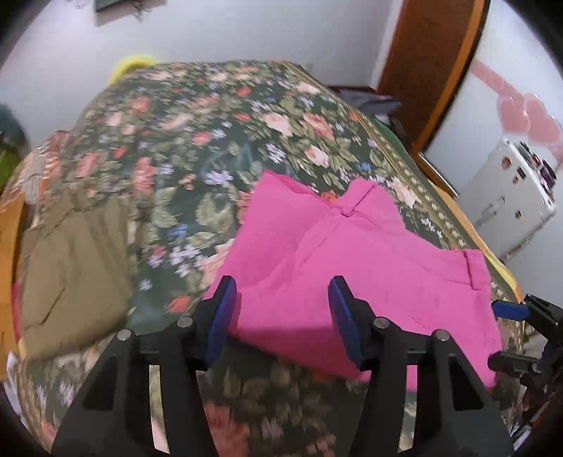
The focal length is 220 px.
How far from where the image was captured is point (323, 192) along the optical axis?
0.805ft

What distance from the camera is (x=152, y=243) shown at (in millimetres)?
196

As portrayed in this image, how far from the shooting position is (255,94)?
0.325m

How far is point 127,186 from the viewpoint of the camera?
0.235 meters

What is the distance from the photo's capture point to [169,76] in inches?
15.43

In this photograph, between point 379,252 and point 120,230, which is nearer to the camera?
point 379,252

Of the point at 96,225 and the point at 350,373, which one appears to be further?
the point at 96,225

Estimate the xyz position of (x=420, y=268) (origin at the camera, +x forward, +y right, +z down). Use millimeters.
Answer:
(156, 118, 36)

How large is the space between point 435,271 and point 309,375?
0.139 m

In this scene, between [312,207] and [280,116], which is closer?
[312,207]

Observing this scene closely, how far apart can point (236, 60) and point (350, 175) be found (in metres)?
0.467

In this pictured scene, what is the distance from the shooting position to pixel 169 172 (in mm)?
219

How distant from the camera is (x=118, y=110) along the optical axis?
0.324 meters

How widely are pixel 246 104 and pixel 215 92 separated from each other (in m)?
0.140

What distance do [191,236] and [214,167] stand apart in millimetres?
81

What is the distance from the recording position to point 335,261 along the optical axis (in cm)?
15.1

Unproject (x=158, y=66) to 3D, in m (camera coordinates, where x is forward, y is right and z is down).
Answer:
(0.411, -0.355, -0.460)

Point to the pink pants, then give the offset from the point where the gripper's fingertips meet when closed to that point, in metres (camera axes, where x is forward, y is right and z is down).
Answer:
(355, 267), offset (0.018, 0.053, -0.005)
